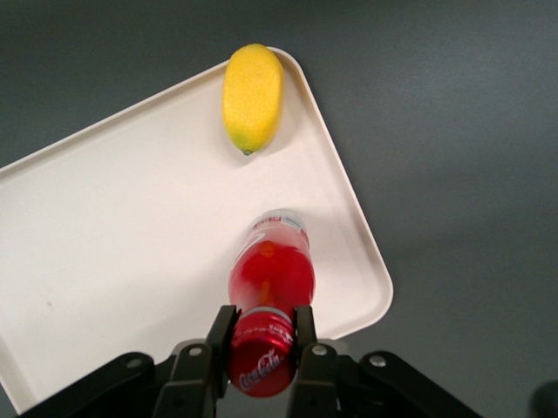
| bottle visible | Yes. |
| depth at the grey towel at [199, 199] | No grey towel visible. |
| camera-to-point at [215, 354] distance | 11.3 cm. |
| the point at [316, 243] distance from viewpoint | 30.7 cm. |
| true distance the yellow lemon-like fruit at [253, 97] to the point at [366, 195] | 13.2 cm. |
| tray (x, y) | [131, 261] |
